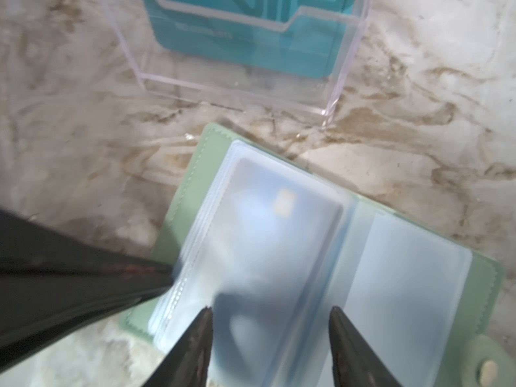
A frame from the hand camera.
Still short of the card holder located at (179, 218) after the jaws advance 0.013 m straight ahead?
1: Yes 2: No
Answer: 1
Tell me how to nudge the arm so it's aiming right at the card holder located at (179, 218).
1: left: 0.04 m, down: 0.03 m 2: right: 0.04 m, down: 0.03 m 3: left: 0.04 m, up: 0.03 m 4: right: 0.04 m, up: 0.03 m
Answer: 3
